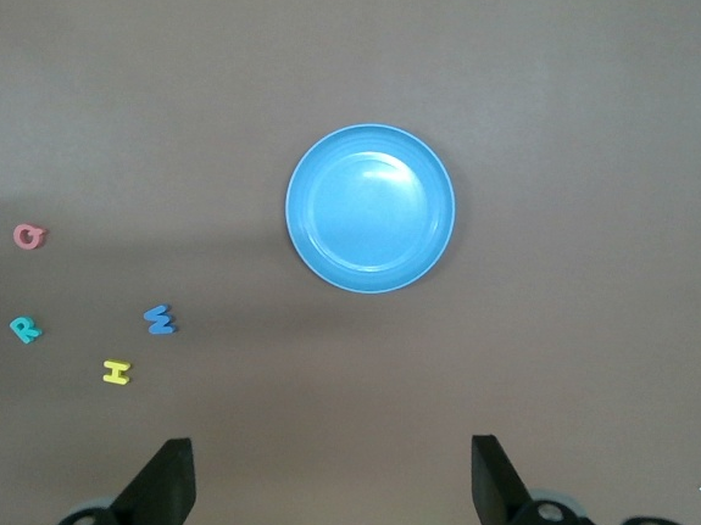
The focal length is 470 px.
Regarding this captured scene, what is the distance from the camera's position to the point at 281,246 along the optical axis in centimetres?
59.2

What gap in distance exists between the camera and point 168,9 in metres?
0.552

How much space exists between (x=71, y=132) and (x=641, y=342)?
757 mm

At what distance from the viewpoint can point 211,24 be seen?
0.551 m

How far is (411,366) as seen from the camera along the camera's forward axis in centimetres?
60.8

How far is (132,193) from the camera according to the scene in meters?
0.594

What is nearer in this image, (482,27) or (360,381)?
(482,27)

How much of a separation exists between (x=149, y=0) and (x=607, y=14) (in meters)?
0.519

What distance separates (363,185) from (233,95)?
187mm

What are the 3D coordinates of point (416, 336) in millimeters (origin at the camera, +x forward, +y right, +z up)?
(600, 84, -95)

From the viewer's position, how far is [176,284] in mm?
612

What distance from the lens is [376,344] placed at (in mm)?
606

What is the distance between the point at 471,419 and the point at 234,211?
408mm

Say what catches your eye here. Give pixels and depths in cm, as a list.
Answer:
- blue plate (370,208): 57.0 cm

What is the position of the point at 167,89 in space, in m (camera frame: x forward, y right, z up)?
(0.568, -0.217, 0.206)

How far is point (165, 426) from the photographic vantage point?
65.2cm

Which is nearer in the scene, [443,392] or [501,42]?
[501,42]
